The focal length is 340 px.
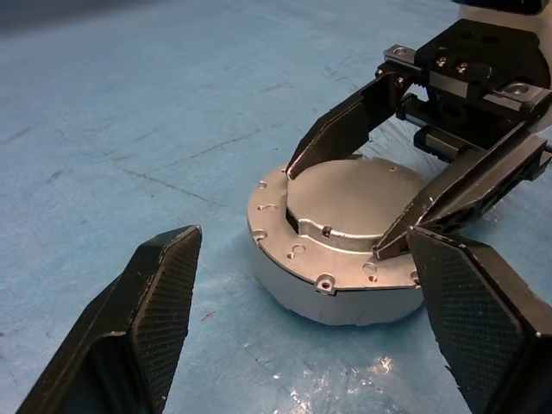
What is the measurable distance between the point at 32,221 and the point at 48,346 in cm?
8.1

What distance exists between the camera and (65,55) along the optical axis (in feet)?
1.115

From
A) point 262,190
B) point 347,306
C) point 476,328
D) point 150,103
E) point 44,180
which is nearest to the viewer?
point 476,328

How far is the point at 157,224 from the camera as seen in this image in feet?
0.619

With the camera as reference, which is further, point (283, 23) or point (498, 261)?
point (283, 23)

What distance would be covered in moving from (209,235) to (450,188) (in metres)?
0.118

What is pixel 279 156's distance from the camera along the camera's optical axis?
0.234 m

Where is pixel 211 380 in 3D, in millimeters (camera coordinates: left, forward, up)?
(25, 134, -67)

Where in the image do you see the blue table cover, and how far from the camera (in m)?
[129,129], 0.251 m

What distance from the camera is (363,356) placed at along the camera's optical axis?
0.141 m

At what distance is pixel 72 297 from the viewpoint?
0.158m

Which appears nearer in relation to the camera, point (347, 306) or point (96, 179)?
point (347, 306)

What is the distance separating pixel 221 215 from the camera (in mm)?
193

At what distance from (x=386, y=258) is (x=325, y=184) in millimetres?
44

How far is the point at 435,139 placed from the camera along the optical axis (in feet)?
0.523

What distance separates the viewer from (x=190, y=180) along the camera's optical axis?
0.214m

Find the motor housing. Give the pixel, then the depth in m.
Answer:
(332, 289), 0.126 m

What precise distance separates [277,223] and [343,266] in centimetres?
3.5

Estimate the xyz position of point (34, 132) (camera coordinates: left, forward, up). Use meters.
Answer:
(0.177, 0.248, 0.058)
